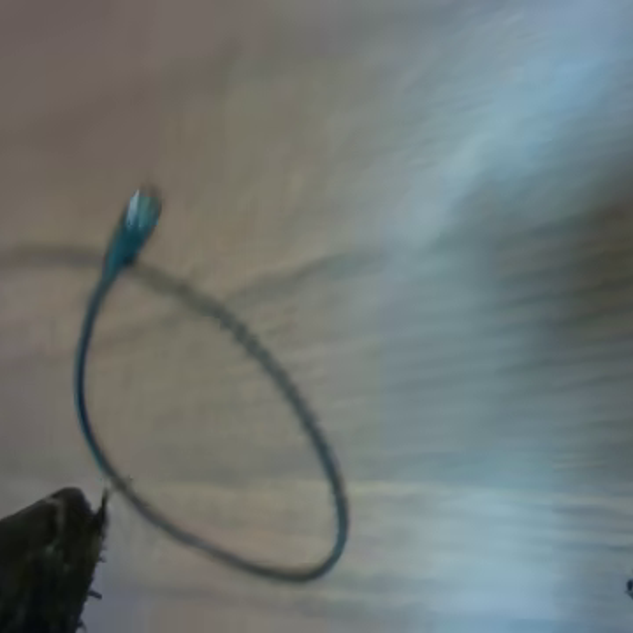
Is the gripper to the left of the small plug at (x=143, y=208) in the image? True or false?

False

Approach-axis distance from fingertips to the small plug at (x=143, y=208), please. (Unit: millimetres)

Only counting the approach direction, the small plug at (x=143, y=208) is forward of the fingertip plane by 212 millimetres.

